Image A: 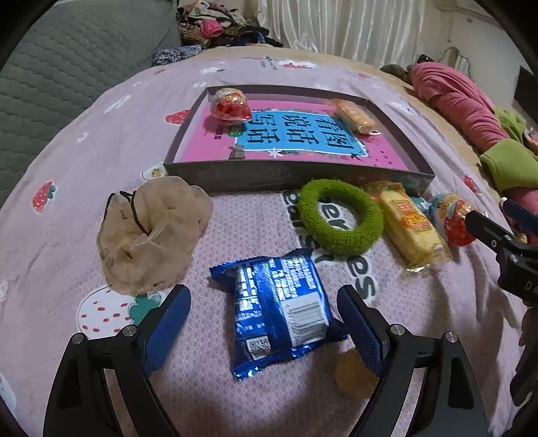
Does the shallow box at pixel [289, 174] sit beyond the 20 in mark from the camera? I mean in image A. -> no
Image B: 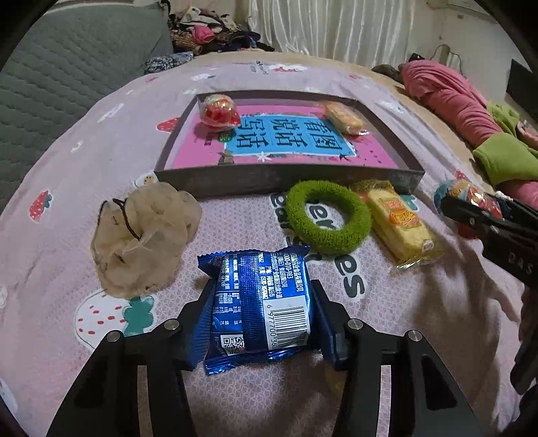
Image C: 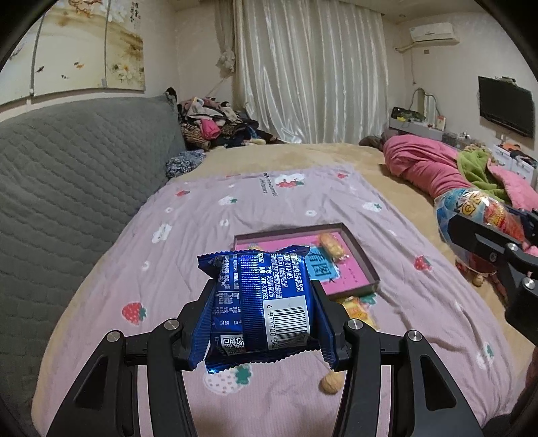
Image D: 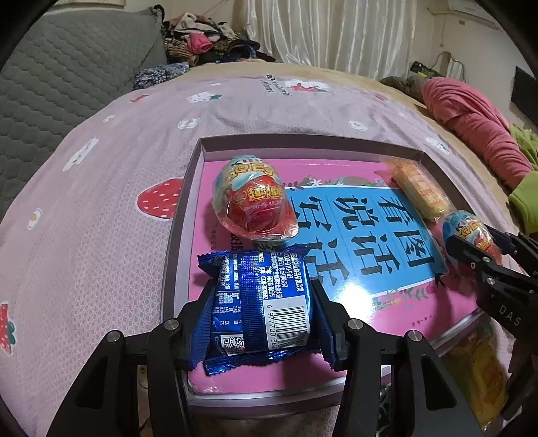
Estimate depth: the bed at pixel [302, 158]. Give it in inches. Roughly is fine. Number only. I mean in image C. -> 48
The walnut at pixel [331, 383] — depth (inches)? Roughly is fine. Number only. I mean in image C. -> 9
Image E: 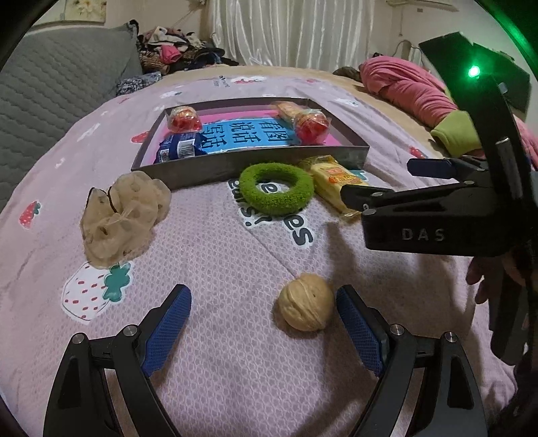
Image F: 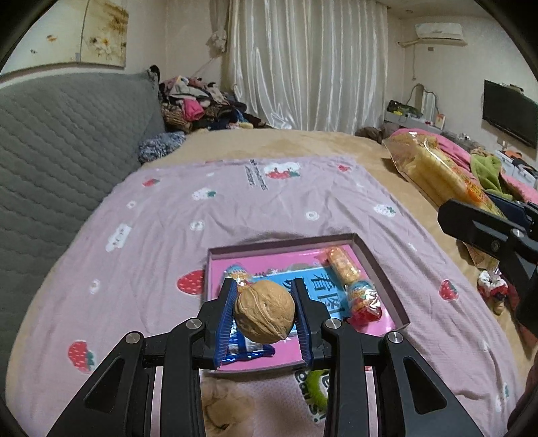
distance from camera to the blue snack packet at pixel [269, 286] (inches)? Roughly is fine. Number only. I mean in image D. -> 4
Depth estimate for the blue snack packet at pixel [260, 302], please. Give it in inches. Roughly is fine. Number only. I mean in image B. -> 4
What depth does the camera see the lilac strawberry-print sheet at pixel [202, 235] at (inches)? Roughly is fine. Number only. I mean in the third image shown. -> 23
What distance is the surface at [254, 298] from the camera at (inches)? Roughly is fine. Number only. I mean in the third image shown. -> 4
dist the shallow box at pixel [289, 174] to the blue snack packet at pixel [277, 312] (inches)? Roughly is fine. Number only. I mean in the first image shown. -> 5
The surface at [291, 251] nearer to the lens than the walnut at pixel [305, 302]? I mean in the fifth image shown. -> no
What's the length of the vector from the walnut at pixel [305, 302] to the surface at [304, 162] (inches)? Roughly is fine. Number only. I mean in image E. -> 6
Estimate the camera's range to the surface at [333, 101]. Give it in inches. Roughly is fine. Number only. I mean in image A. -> 11
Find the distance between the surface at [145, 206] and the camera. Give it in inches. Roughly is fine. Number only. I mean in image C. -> 30
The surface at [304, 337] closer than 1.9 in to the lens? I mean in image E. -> no
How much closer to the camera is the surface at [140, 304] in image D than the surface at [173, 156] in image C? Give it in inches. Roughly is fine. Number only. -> 47
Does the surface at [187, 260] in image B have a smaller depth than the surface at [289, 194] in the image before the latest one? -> yes
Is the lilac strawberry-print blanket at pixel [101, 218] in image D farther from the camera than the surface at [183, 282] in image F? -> no
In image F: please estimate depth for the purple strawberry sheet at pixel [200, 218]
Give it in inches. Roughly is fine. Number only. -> 19
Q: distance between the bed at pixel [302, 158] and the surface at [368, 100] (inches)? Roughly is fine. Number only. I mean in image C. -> 86
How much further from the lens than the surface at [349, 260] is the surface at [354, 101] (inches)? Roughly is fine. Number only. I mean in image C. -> 72
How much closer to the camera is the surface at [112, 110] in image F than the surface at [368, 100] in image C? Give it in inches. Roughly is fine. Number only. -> 65
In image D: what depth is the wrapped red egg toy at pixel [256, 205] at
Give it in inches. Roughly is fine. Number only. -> 5
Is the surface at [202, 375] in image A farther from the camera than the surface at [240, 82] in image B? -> no
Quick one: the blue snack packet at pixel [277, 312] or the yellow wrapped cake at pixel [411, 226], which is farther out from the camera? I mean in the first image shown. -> yellow wrapped cake
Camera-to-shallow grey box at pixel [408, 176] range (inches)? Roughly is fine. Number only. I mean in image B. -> 8
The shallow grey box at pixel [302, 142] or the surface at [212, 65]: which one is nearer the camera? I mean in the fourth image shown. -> shallow grey box at pixel [302, 142]
